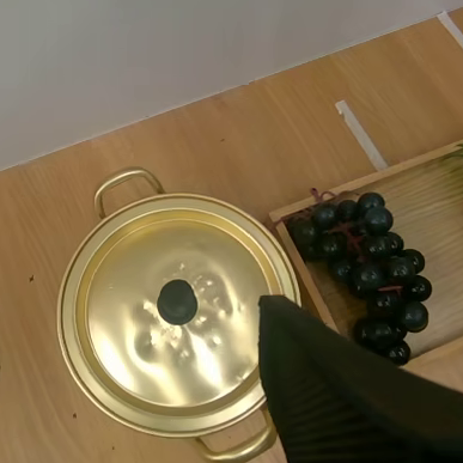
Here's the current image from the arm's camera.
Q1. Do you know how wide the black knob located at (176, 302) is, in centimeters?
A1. 2.7 centimeters.

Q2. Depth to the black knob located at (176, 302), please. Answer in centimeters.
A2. 31.1 centimeters.

